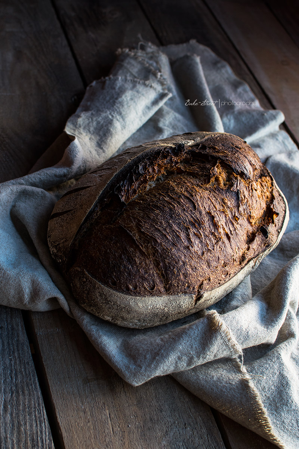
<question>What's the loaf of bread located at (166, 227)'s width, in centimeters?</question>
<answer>roughly 18.1 cm</answer>
